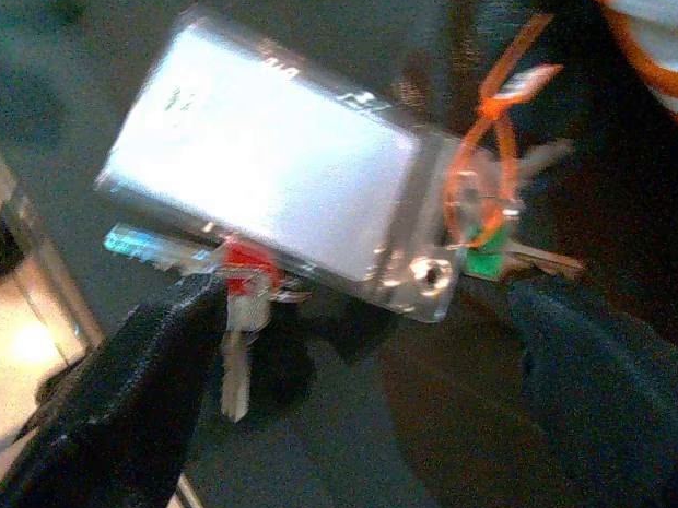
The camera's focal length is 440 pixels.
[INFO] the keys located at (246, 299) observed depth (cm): 12.2
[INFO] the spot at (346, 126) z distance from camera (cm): 12.8
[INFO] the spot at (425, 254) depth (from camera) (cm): 13.0
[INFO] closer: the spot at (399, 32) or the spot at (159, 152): spot at (159, 152)
